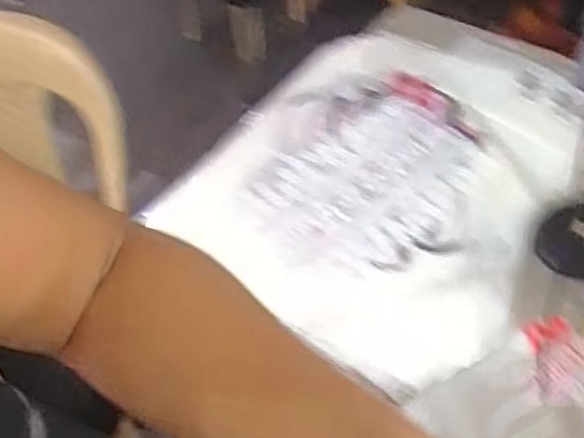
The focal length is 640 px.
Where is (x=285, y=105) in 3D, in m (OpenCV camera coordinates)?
(-0.007, -0.162, 0.938)

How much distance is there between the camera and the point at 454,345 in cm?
68.2

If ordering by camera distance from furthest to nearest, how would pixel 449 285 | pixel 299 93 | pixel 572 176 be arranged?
pixel 299 93
pixel 572 176
pixel 449 285

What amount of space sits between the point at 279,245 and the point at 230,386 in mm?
449

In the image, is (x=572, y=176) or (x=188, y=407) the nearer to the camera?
(x=188, y=407)

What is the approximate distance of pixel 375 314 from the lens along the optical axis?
0.706 meters

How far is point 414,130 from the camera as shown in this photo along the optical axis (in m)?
0.865

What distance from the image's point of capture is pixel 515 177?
798mm

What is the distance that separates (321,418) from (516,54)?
0.828 m

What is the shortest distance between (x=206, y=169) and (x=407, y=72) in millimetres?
337

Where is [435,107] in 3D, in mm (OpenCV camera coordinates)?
(201, -155, 887)

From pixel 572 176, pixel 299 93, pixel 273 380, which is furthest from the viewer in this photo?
pixel 299 93

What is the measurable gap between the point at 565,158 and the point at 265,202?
0.384 m

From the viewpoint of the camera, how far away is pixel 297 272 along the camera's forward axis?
720 mm

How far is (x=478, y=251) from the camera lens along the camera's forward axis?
714 mm

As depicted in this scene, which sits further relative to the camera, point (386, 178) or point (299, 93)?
point (299, 93)

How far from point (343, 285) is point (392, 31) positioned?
0.515m

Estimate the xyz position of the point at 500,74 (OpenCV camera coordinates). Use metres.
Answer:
(0.307, -0.212, 0.930)

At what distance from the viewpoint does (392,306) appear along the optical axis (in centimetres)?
70.0

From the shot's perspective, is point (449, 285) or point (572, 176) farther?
point (572, 176)

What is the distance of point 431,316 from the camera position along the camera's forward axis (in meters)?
0.689

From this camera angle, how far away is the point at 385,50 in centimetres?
101.8

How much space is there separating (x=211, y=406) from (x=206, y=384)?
0.037 ft
